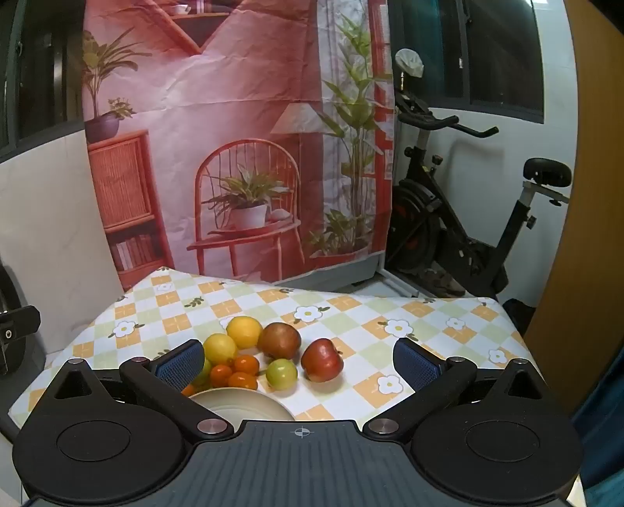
What depth does the camera see the checked tablecloth at pixel (x=390, y=312) at (inches)?
22.5 inches.
What depth does the camera see the red apple at pixel (x=322, y=360) at (inches)?
15.8 inches.
What depth does the camera see the printed pink backdrop at pixel (x=233, y=137) at (inches)?
35.7 inches.
What depth does the camera see the spot at (x=401, y=47) at (inches)?
55.4 inches.
What depth does the camera see the brownish-red apple at pixel (x=279, y=340) at (inches)?
17.5 inches.
